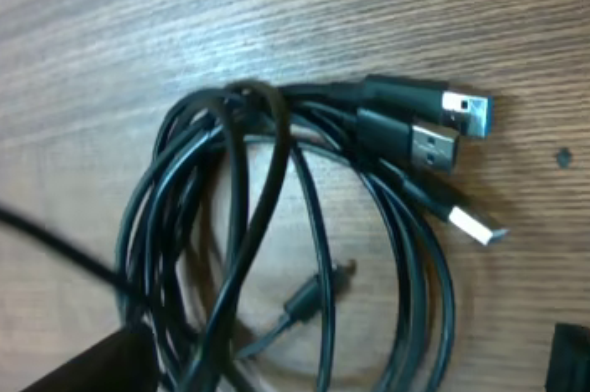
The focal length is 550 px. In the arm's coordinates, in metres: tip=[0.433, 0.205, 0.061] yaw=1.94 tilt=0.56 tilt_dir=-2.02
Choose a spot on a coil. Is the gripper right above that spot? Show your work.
Coil: pixel (300, 253)
Where the gripper would land: (452, 268)
Error right in the image ≈ -0.054 m
Error up in the image ≈ -0.003 m
Image right, in the arm's axes = (cos(yaw), sin(yaw)) = (cos(1.94), sin(1.94)) = (-0.361, 0.933)
Image up, in the arm's axes = (-sin(yaw), cos(yaw)) = (-0.933, -0.361)
Move = error right · image right + error up · image up = -0.054 · (-0.361, 0.933) + (-0.003) · (-0.933, -0.361) = (0.022, -0.049) m
Target = tip + move = (0.433, 0.205) + (0.022, -0.049) = (0.455, 0.156) m
Length of the move = √(0.022² + (-0.049)²) = 0.054 m
Lined up (within 0.02 m)? 0.054 ≥ 0.02, so no
